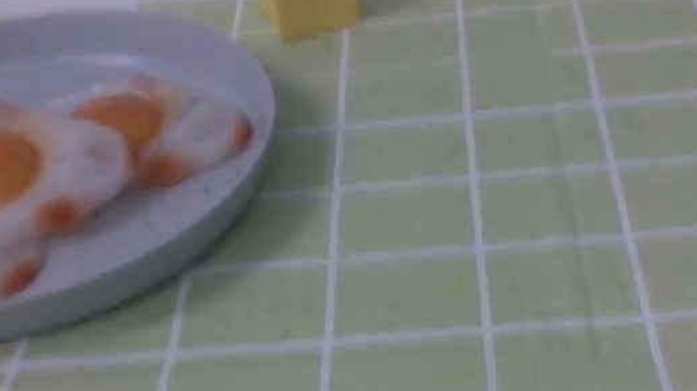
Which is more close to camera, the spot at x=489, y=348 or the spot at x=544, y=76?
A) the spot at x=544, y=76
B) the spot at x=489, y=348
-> B)
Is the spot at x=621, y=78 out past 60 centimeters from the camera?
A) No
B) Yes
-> A)
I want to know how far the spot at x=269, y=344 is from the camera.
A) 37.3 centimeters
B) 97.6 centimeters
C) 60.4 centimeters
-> A)
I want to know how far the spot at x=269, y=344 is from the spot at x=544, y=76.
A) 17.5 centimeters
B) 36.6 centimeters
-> A)
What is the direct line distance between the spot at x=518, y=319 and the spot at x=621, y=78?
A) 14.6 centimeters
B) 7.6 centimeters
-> A)
